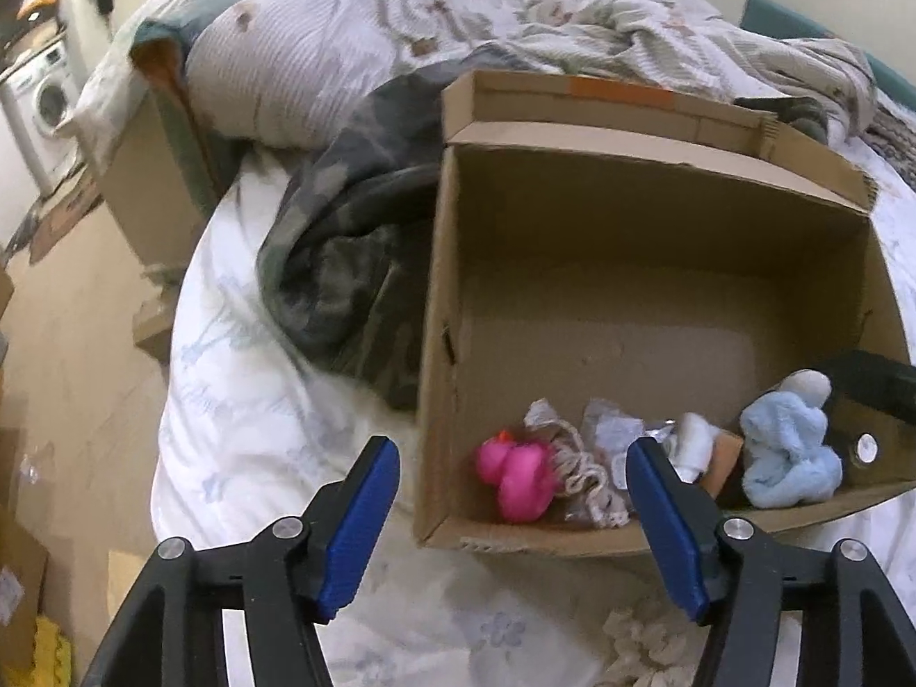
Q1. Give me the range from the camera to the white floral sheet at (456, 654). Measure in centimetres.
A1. Approximately 17.7 cm.

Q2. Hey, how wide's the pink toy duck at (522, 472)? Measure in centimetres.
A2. Approximately 3.3 cm.

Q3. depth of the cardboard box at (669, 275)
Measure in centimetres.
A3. Approximately 30.3 cm.

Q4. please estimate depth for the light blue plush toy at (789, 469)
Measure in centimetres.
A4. Approximately 20.0 cm.

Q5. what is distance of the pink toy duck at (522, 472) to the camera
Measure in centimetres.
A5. Approximately 20.9 cm.

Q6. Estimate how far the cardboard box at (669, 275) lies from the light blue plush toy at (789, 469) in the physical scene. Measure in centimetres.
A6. Approximately 16.5 cm.

